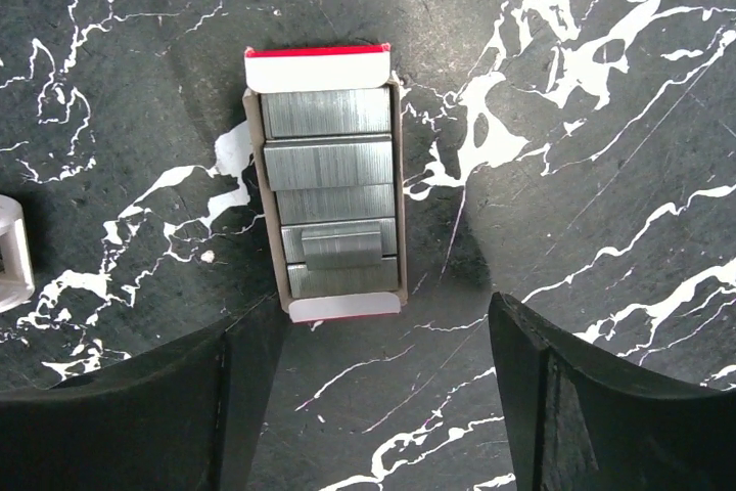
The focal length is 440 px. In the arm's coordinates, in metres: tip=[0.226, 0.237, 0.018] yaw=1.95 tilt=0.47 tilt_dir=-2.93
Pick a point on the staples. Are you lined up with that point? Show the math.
Staples: at (331, 194)
Spot straight below the gripper: (384, 302)
Error right in the image ≈ -0.015 m
Error up in the image ≈ 0.038 m
Image right, in the arm's axes = (cos(yaw), sin(yaw)) = (cos(1.95), sin(1.95)) = (-0.370, 0.929)
Image up, in the arm's axes = (-sin(yaw), cos(yaw)) = (-0.929, -0.370)
Move = error right · image right + error up · image up = -0.015 · (-0.370, 0.929) + 0.038 · (-0.929, -0.370) = (-0.030, -0.028) m
Target = tip + move = (0.226, 0.237) + (-0.030, -0.028) = (0.196, 0.209) m
Distance to move = √((-0.030)² + (-0.028)²) = 0.041 m
Lined up (within 0.02 m)? 0.041 ≥ 0.02, so no
